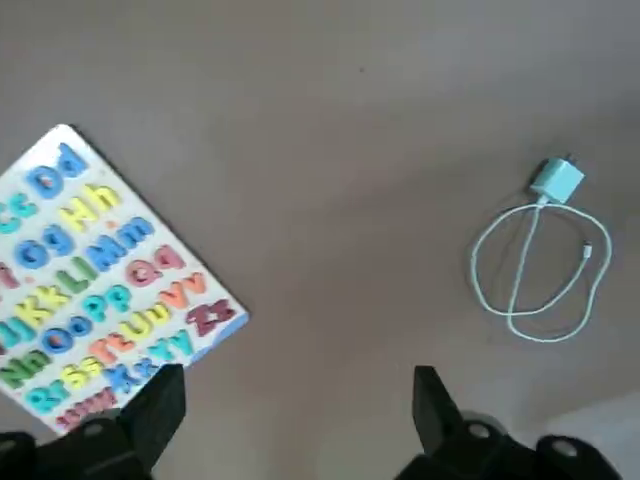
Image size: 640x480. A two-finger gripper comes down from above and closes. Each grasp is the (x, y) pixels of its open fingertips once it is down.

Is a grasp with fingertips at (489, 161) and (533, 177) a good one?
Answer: No

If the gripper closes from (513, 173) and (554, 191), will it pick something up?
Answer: No

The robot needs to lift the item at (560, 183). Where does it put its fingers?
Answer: [[519, 170], [574, 197]]

